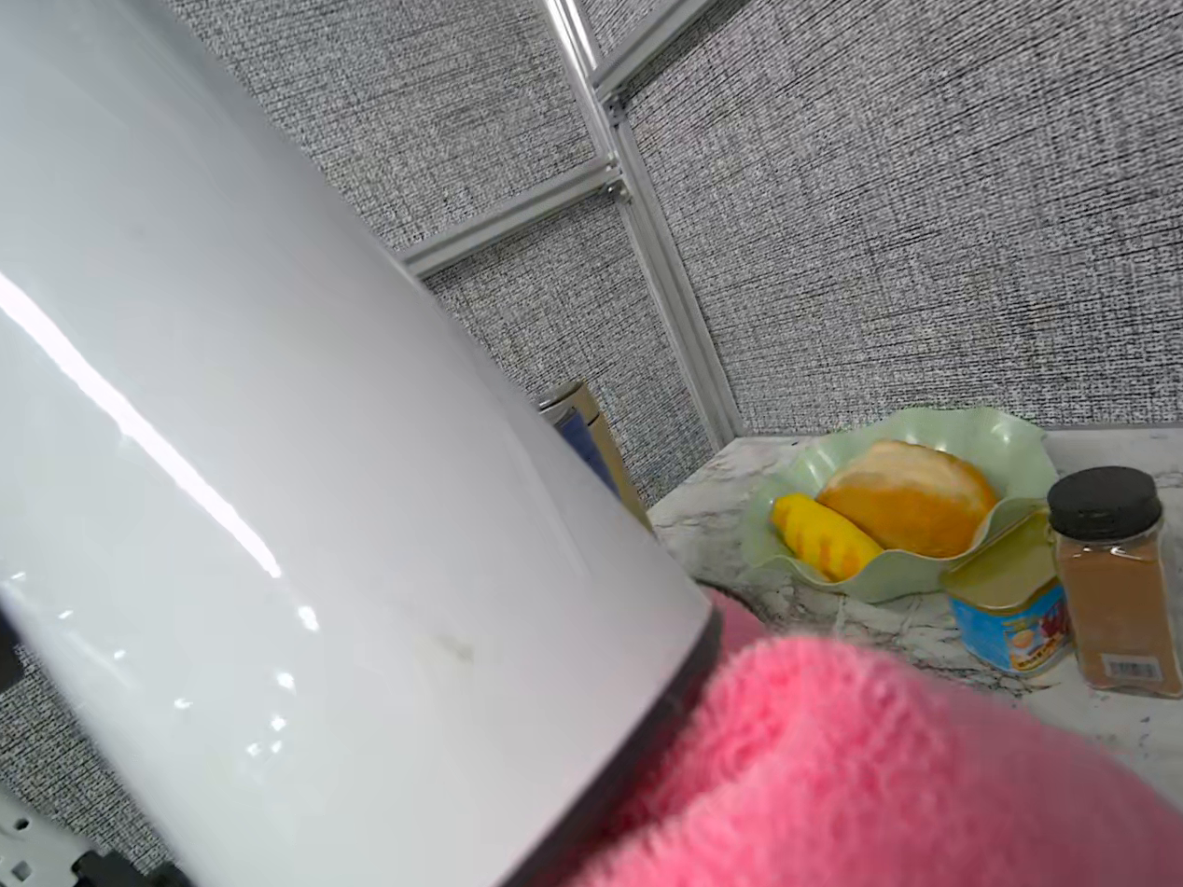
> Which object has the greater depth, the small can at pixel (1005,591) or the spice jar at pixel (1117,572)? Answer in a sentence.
Between the small can at pixel (1005,591) and the spice jar at pixel (1117,572), the more distant from the lens is the small can.
